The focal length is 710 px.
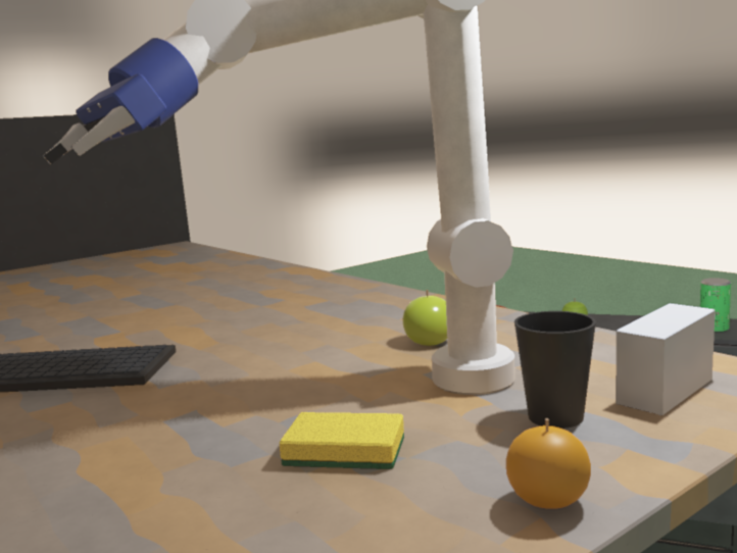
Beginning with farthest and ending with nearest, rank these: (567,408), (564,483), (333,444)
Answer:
(567,408) → (333,444) → (564,483)

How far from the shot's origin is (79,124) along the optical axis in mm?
754

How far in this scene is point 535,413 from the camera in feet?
2.348

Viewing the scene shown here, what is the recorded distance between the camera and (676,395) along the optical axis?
73.6cm

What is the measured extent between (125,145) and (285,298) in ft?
3.071

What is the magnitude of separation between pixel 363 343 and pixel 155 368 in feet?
0.947

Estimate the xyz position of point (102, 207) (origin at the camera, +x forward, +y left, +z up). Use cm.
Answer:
(197.6, 73.5, 19.0)

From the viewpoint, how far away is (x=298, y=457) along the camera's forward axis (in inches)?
26.12

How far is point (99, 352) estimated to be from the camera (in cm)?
101.6

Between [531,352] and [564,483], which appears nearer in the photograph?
[564,483]

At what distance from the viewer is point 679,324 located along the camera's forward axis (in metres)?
0.739

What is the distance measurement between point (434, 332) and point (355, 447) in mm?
337

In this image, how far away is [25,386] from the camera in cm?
92.5

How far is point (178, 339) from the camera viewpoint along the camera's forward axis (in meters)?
1.115

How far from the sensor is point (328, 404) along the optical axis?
31.91 inches

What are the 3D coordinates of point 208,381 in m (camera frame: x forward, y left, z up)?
(0.916, 0.205, -0.135)

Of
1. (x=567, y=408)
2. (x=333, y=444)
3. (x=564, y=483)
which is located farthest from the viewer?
(x=567, y=408)

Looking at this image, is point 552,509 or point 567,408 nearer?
point 552,509

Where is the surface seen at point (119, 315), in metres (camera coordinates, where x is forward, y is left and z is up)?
(1.291, 0.449, -0.071)

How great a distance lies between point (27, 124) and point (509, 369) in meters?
1.536

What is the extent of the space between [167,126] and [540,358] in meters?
1.642

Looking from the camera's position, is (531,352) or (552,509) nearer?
(552,509)

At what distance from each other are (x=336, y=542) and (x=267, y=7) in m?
0.537
